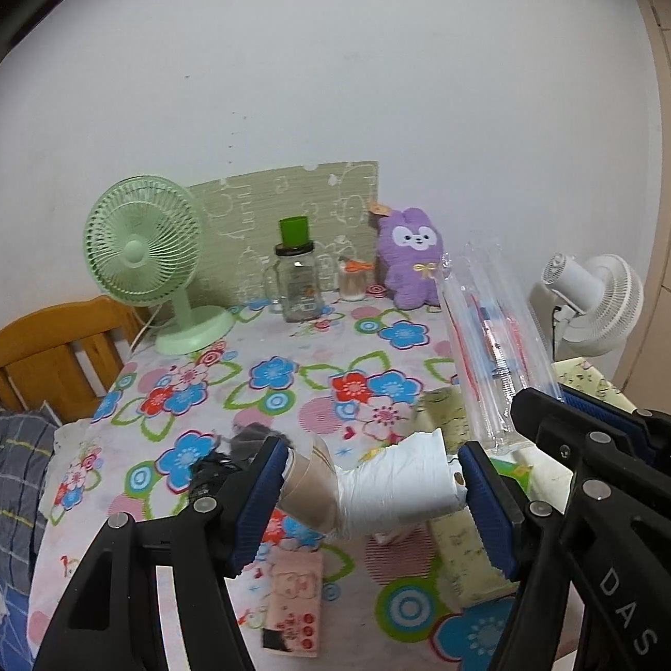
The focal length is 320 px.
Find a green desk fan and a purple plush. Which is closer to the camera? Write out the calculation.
Green desk fan: at (144, 228), depth ≈ 33.6 cm
Purple plush: at (408, 245), depth ≈ 57.4 cm
Compare the depths: 33.6 < 57.4
Closer to the camera: green desk fan
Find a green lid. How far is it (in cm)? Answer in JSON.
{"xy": [296, 226], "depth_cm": 48.7}
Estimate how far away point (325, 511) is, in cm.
10.9
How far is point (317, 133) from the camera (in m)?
0.505
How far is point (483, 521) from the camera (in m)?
0.083
